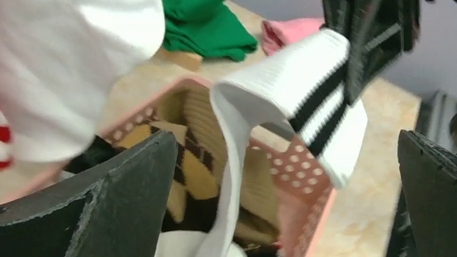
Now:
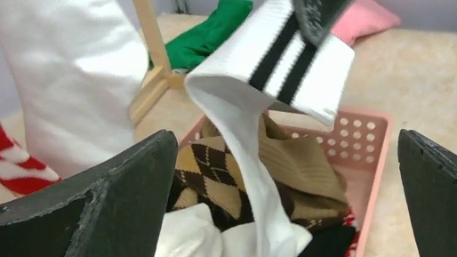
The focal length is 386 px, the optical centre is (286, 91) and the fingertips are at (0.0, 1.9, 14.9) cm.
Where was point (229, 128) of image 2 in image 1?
[235, 141]
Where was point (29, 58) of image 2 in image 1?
out of view
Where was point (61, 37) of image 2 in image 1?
out of view
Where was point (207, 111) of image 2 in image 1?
[221, 120]
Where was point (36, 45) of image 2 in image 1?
out of view
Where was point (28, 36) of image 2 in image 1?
out of view
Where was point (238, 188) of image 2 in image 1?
[186, 189]
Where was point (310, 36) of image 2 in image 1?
[351, 95]
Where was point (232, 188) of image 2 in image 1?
[180, 188]
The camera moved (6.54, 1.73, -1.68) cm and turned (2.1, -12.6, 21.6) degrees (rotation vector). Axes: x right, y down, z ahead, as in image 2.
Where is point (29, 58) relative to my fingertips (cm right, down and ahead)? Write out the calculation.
Match in image 1: out of view, so can't triangulate
Depth by eye ≈ 24.7 cm
Right of the camera ≈ -16.7 cm
Down from the camera ≈ -2.2 cm
From the fingertips = (right, down, depth) − fingertips = (-16.7, -2.2, 24.7) − (0.0, 1.9, 14.9) = (-16.7, -4.1, 9.8) cm
Would the fingertips close on that exact spot? no
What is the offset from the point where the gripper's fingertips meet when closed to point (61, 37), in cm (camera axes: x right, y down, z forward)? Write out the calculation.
Match in image 1: out of view, so can't triangulate
Depth by eye ≈ 24.8 cm
Right of the camera = (x − centre x) × depth / focal length = (61 − 286) × 24.8 / 386 = -14.5 cm
Down from the camera = (y − centre y) × depth / focal length = (37 − 91) × 24.8 / 386 = -3.5 cm
From the fingertips = (right, down, depth) − fingertips = (-14.5, -3.5, 24.8) − (0.0, 1.9, 14.9) = (-14.5, -5.4, 9.9) cm
Would the fingertips close on that exact spot? no
